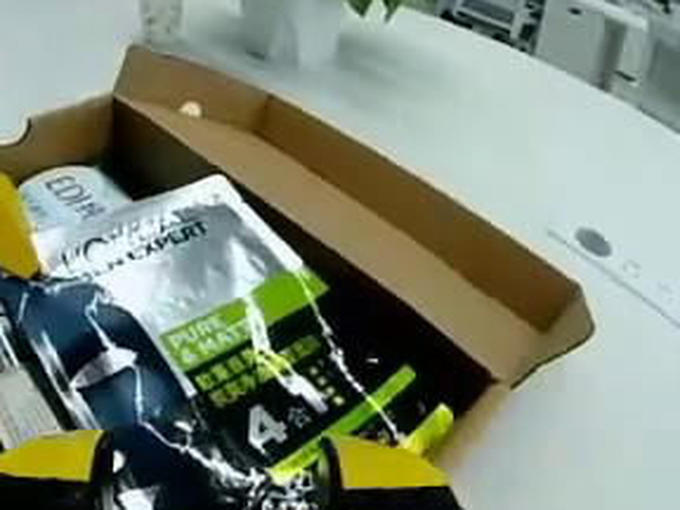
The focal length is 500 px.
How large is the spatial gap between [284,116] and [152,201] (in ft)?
0.748

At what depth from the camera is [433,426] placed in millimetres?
180

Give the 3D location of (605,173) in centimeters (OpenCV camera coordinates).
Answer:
(33.9, -8.9, 55.8)

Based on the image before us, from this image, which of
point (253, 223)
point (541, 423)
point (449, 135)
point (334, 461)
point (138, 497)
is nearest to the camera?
point (334, 461)

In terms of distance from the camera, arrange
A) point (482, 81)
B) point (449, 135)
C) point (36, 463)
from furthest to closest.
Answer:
point (482, 81) > point (449, 135) > point (36, 463)

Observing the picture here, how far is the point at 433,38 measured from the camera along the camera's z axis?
2.911ft

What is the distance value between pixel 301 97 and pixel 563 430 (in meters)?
0.442

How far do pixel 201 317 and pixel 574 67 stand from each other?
309.5cm

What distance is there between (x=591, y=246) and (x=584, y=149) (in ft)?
0.776

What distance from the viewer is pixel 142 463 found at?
0.140 m

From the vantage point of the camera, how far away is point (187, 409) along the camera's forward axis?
0.156 meters

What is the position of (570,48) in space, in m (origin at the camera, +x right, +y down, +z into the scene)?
(1.458, -1.158, 2.606)

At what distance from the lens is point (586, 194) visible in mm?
503

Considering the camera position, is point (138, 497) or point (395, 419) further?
point (395, 419)

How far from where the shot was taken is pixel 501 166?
51.1 centimetres

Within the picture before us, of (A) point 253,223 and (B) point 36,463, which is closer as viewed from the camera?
(B) point 36,463

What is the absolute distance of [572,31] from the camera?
100.36 inches

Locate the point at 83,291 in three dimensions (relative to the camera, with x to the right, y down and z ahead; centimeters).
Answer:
(-9.5, 1.6, 16.9)

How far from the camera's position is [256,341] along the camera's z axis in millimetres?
180

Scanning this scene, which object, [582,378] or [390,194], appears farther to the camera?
[390,194]

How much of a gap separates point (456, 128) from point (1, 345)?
1.663ft

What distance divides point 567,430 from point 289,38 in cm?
55.2

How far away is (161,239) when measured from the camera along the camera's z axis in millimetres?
196
